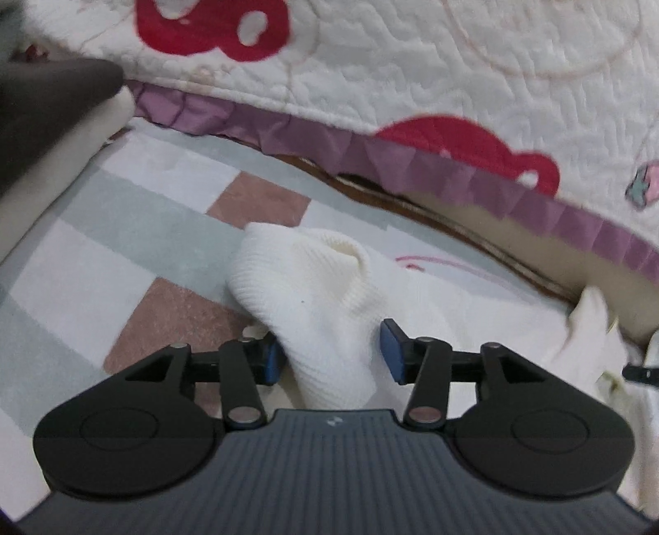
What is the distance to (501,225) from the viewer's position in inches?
12.15

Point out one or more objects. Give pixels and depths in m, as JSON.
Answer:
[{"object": "checked sheet", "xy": [124, 247], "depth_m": 0.183}, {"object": "white knit garment", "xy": [313, 288], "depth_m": 0.154}, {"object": "purple ruffle", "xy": [426, 168], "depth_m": 0.278}]

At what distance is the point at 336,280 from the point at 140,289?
5.11 inches

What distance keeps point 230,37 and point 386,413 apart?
0.309 meters

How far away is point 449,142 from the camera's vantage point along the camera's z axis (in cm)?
25.7

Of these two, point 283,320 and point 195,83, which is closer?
point 283,320

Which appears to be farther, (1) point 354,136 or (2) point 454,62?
(1) point 354,136

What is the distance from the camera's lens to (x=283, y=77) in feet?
0.793

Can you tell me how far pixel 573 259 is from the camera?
1.014ft

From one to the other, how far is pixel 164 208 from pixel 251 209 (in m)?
0.073

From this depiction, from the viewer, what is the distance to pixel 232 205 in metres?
0.244

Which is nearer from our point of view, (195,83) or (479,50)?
(479,50)

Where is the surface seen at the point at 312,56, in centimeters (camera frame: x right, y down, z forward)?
(-1.7, -18.3, 22.5)

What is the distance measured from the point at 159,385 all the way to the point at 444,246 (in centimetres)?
30.2

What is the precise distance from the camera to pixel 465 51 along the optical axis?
19.4 centimetres

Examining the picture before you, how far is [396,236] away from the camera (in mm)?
294

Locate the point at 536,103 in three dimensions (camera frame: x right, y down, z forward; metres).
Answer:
(0.189, -0.147, 0.204)

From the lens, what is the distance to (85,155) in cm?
18.4
